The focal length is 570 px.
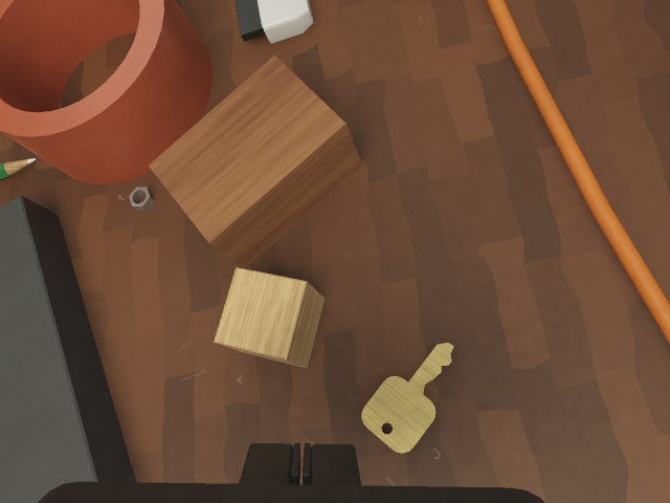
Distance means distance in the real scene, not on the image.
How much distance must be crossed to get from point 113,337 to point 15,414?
0.048m

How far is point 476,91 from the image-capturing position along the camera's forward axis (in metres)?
0.245

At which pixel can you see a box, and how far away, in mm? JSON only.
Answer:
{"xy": [16, 362], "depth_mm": 224}

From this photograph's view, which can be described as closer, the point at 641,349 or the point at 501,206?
the point at 641,349

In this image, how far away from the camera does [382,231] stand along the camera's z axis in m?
0.235

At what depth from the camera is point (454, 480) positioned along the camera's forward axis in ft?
0.662

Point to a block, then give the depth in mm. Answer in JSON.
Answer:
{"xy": [270, 316], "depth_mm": 204}

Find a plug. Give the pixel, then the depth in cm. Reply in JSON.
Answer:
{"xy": [273, 18], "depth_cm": 26.3}

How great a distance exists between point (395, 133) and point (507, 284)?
80mm

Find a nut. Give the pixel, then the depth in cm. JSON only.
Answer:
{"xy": [137, 195], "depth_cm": 26.4}

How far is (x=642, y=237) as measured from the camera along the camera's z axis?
0.698 feet

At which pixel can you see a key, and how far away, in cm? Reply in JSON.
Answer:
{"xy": [406, 403], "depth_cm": 20.9}

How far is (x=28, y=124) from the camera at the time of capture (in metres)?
0.231

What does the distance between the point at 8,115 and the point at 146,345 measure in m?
0.113

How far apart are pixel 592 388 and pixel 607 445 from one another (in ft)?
0.062

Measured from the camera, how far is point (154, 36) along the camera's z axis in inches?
9.07

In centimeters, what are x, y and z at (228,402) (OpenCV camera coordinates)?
(-4.3, 6.1, 22.7)

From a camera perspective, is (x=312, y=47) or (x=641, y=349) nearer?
(x=641, y=349)

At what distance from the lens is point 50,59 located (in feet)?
0.936

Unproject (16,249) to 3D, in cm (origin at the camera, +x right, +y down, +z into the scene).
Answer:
(-13.7, -0.1, 24.1)

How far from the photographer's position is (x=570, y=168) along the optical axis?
22.2 centimetres
